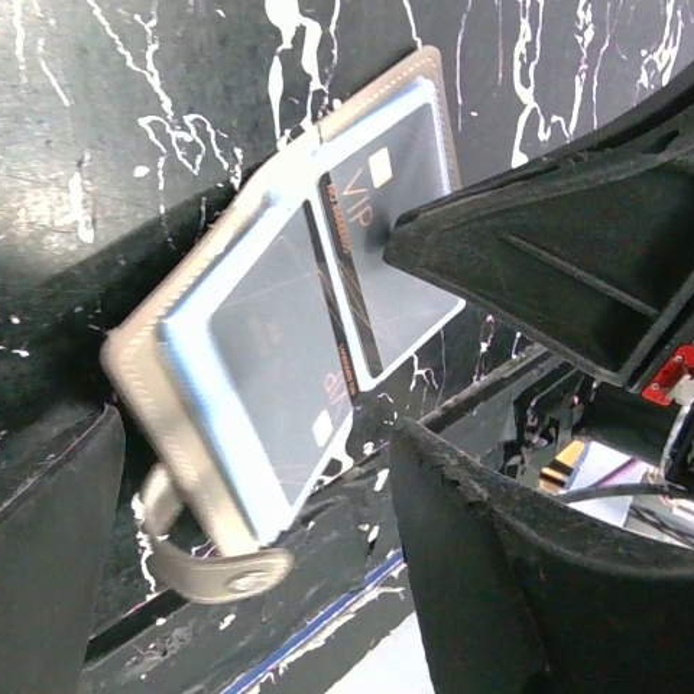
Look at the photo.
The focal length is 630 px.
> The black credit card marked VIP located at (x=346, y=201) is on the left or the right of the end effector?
right
